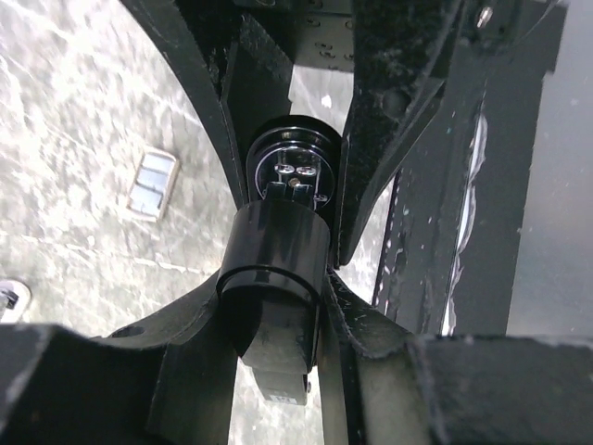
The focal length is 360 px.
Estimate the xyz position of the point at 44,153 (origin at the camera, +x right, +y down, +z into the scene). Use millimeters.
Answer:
(-225, -64, 323)

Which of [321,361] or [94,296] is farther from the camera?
[94,296]

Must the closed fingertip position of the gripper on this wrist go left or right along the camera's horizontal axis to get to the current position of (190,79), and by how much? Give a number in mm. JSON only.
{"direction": "left", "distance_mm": 26}

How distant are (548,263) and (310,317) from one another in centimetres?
32.1

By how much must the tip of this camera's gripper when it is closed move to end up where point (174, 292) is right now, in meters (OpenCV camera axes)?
(-0.100, 0.042, 0.169)

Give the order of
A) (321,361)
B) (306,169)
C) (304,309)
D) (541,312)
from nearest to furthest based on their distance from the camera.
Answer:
(321,361) < (304,309) < (306,169) < (541,312)

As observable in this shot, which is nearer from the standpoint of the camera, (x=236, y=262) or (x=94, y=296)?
(x=236, y=262)

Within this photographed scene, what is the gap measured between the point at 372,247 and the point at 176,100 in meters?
0.220

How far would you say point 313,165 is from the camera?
119 mm

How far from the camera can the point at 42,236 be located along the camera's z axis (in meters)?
0.320

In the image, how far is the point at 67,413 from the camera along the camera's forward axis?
3.0 centimetres

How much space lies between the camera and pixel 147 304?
1.043 ft

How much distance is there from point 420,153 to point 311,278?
0.873 ft

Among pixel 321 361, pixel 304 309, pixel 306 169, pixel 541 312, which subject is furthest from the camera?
pixel 541 312

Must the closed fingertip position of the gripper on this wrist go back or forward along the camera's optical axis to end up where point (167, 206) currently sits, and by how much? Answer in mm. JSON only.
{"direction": "forward", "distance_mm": 173}

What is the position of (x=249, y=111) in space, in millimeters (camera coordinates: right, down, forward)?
(-16, -39, 126)

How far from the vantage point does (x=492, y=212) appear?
32.1 cm

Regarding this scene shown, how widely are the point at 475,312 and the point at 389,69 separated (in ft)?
0.957

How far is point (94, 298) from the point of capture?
31.8 cm

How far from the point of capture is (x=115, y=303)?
318mm

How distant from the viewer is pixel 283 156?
4.70 inches

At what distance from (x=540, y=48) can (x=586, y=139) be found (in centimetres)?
9.3

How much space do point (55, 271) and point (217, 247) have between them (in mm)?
145

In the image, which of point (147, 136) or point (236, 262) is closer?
point (236, 262)

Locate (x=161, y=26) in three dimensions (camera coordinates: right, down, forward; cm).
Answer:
(-3.5, -5.3, 9.5)

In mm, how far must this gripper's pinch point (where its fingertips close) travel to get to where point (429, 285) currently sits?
213

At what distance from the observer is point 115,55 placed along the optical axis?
0.328 m
